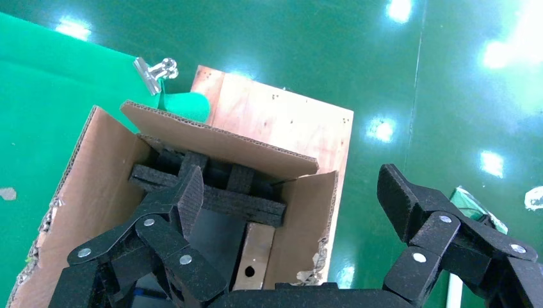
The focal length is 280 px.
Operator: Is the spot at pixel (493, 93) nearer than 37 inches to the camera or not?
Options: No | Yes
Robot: Yes
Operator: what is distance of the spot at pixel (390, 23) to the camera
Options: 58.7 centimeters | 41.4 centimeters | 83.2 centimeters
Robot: 58.7 centimeters
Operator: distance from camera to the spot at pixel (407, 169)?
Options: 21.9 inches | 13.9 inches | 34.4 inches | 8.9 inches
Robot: 21.9 inches
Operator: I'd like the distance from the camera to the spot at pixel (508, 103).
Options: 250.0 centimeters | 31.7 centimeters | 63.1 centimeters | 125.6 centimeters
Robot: 63.1 centimeters
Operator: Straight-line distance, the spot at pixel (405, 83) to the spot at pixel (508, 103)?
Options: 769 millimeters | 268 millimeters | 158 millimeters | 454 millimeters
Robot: 268 millimeters
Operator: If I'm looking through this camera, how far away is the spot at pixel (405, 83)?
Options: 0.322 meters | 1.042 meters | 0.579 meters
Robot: 0.579 meters
